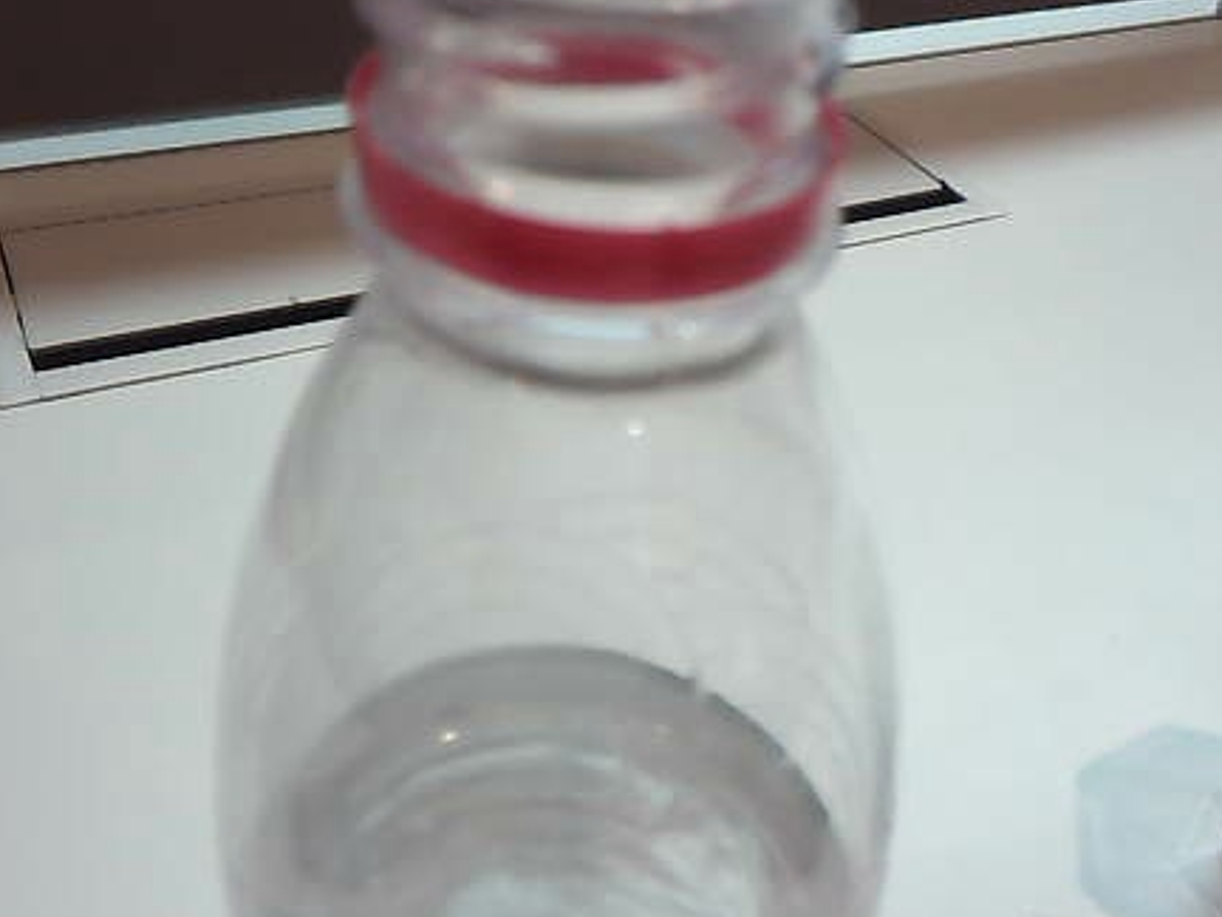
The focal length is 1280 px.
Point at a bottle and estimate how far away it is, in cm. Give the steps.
Location: (561, 587)
Edge pixels: (267, 500), (850, 500)
Size in pixels = 850 - 267 = 583 px
Real size ≈ 17.3 cm
Distance = focal length * real size / size in pixels = 1280 * 17.3 / 583 = 38.0 cm
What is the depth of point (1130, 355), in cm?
47.2
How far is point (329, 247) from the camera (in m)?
0.48
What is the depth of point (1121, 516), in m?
0.40
